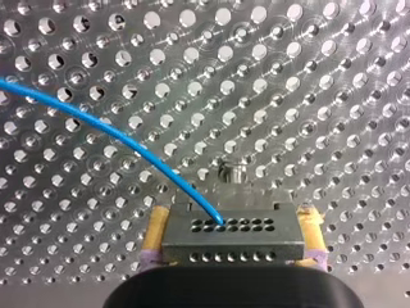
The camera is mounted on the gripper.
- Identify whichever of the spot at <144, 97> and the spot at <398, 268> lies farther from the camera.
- the spot at <398, 268>
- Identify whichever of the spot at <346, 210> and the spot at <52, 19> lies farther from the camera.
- the spot at <346, 210>
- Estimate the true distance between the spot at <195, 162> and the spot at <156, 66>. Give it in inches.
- about 2.7 in
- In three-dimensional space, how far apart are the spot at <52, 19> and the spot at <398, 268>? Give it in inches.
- about 11.6 in
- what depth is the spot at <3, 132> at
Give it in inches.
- about 10.2 in
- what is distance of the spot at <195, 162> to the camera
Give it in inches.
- about 10.2 in
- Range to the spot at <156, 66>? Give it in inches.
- about 9.2 in
